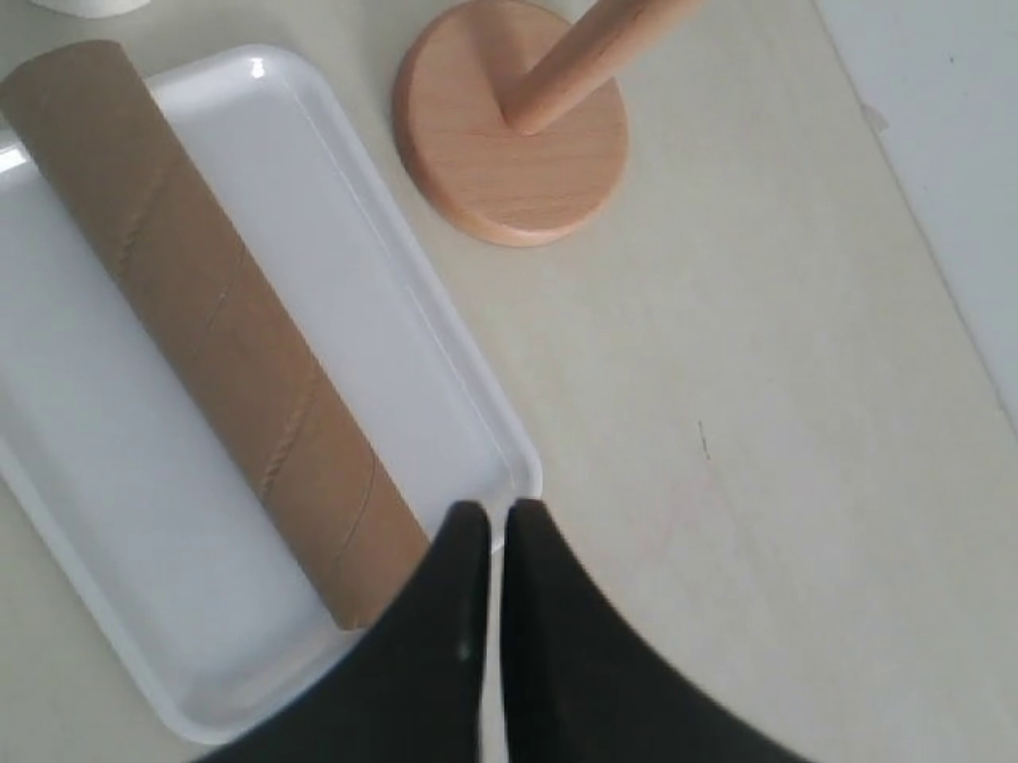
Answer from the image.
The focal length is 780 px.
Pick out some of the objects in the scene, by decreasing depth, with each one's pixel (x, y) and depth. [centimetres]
1. wooden paper towel holder: [509, 116]; 39.3 cm
2. white plastic tray: [124, 480]; 32.5 cm
3. brown cardboard tube: [83, 113]; 28.7 cm

